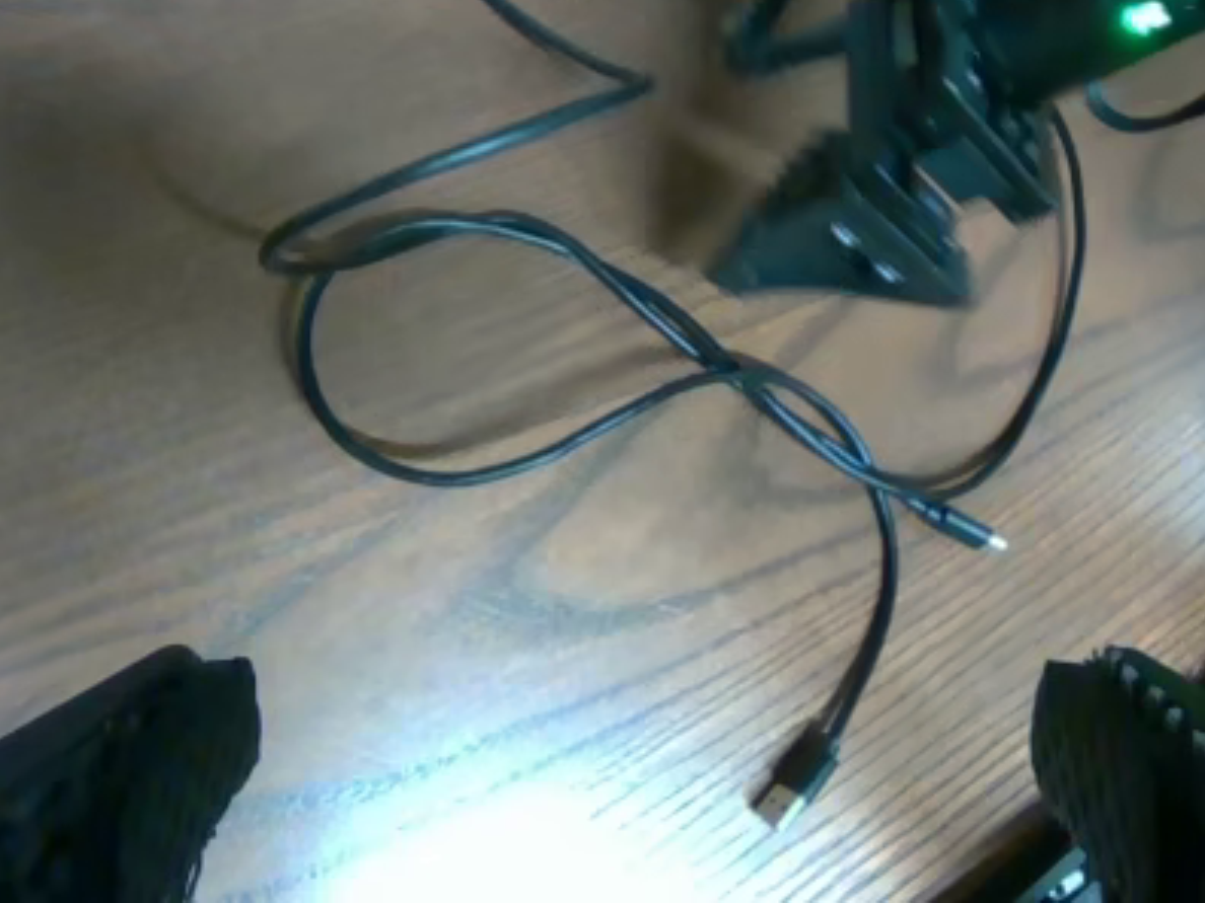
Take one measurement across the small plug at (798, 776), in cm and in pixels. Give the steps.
Physical span ≈ 3.4 cm
Edges: (764, 819), (829, 738)
Span in pixels = √((829 - 764)² + (819 - 738)²) = 104 px
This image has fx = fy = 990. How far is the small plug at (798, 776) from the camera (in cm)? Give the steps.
Depth = focal length · physical span / span in pixels = 990 · 3.4 / 104 = 32.4 cm
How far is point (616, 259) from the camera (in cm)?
35.4
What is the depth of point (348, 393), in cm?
31.3
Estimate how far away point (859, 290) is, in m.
0.302
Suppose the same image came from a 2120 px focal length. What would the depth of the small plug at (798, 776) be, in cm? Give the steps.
Depth = focal length · physical span / span in pixels = 2120 · 3.4 / 104 = 69.3 cm
